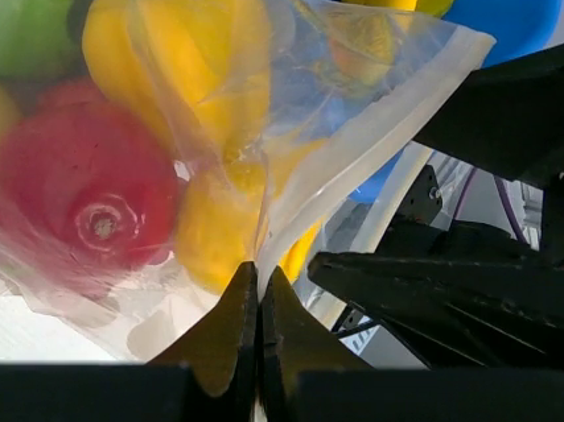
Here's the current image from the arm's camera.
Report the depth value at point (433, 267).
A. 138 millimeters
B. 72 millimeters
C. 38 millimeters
A
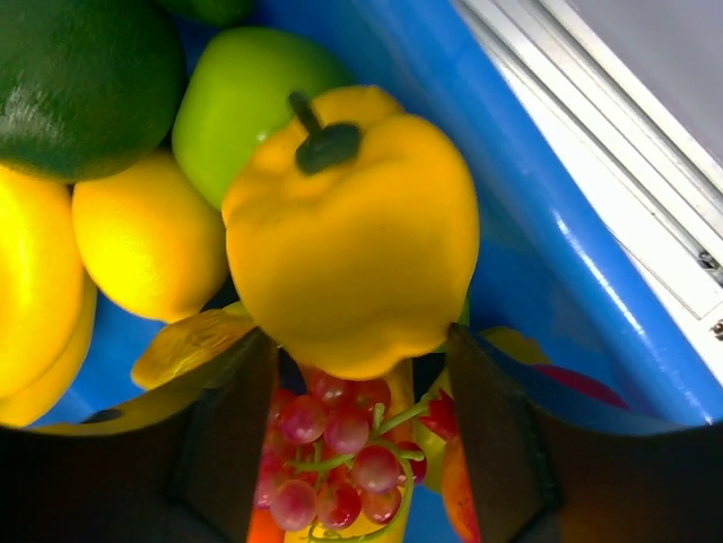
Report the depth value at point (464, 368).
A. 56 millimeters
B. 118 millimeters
B
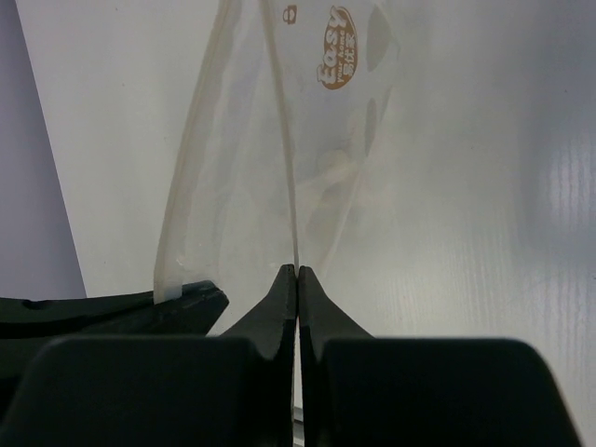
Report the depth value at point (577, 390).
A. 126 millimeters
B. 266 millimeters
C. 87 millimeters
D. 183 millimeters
B
